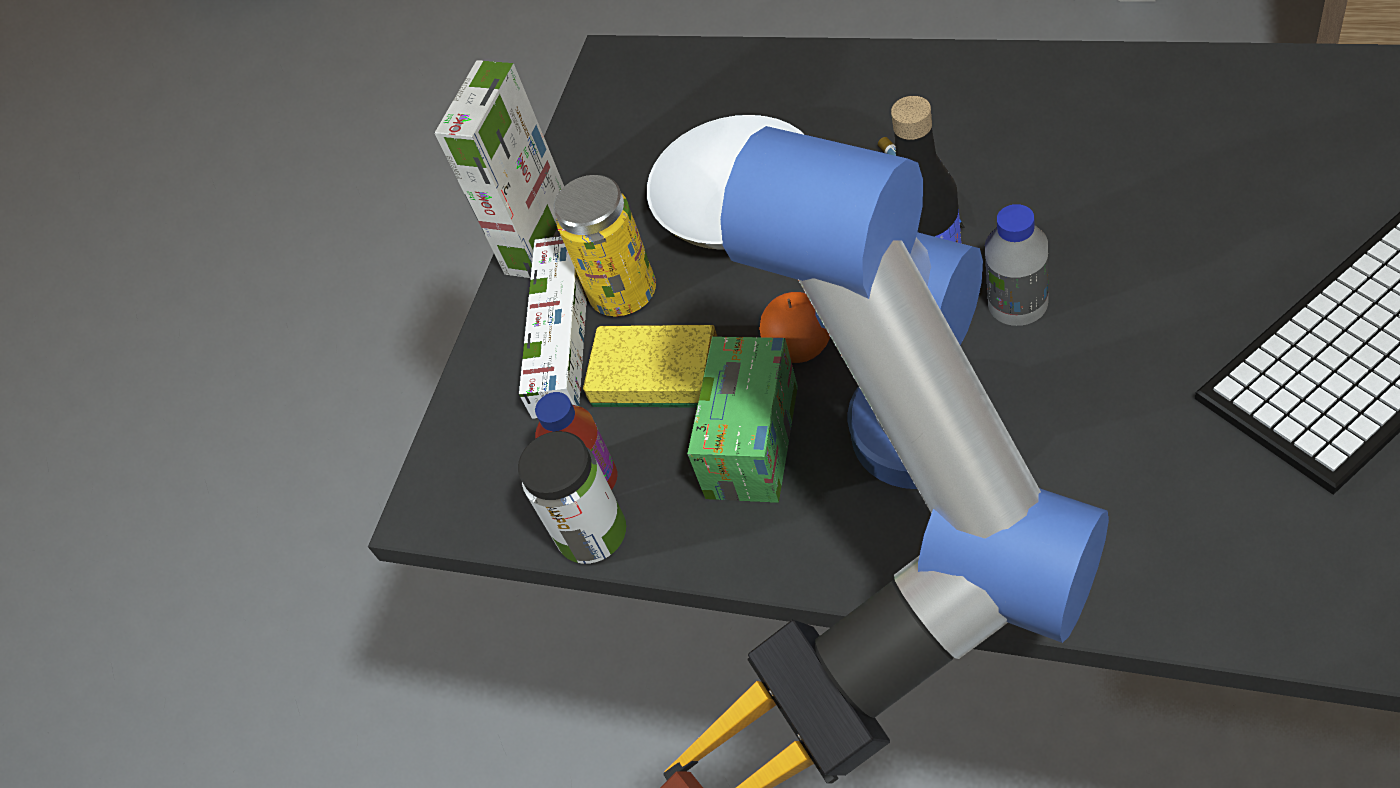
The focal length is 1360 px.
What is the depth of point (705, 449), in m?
1.096
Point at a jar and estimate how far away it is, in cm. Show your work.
Location: (604, 245)
Edges: (577, 178), (631, 312)
Size in pixels = sqrt((631 - 577)^2 + (312 - 178)^2) = 144 px
Actual size: about 13.8 cm
Depth = focal length * actual size / size in pixels = 1360 * 13.8 / 144 = 130.3 cm
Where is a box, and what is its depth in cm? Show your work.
Location: (502, 163)
Edges: (466, 78), (533, 243)
Size in pixels = sqrt((533 - 466)^2 + (243 - 78)^2) = 178 px
Actual size: about 17.1 cm
Depth = focal length * actual size / size in pixels = 1360 * 17.1 / 178 = 130.7 cm
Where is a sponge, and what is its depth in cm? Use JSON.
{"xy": [648, 365], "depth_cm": 121.5}
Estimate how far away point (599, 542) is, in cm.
111.6
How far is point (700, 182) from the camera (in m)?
1.358
